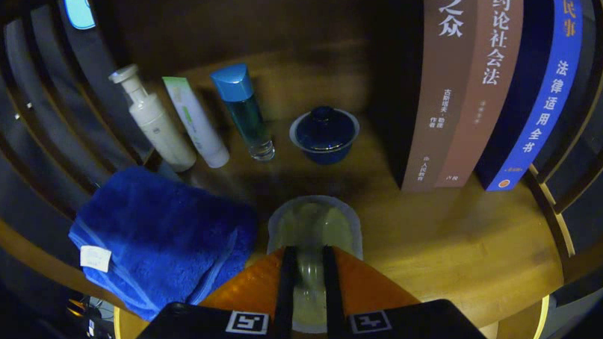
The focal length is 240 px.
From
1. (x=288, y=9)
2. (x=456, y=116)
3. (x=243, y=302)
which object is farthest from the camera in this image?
(x=288, y=9)

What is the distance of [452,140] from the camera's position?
17.1cm

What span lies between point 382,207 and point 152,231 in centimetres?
21.9

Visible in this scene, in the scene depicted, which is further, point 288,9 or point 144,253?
point 288,9

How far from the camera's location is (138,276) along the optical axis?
0.490 ft

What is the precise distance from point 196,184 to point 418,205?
0.27m

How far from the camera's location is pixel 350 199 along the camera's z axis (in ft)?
0.82

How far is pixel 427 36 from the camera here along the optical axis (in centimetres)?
10.6

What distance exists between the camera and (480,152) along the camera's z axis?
0.18 meters

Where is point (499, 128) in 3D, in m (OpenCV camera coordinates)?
(0.177, -0.038, 0.163)

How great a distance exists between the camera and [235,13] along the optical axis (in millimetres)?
227

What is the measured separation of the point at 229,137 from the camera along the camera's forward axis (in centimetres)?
36.1

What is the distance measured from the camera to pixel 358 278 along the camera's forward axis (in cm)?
9.9

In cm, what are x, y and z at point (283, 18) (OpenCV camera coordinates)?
(-2.3, -20.1, 23.3)

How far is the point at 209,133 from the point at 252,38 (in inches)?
5.73

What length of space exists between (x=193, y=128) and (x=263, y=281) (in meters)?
0.23

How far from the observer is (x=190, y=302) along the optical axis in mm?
158

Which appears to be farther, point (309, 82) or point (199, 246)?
point (309, 82)

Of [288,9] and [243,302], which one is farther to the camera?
[288,9]

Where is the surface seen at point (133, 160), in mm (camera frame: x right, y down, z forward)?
(-252, -9, 304)

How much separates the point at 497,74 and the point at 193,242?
0.27 m

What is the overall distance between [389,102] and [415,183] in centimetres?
16.0

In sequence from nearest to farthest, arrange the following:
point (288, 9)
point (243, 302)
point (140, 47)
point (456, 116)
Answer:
1. point (243, 302)
2. point (456, 116)
3. point (288, 9)
4. point (140, 47)
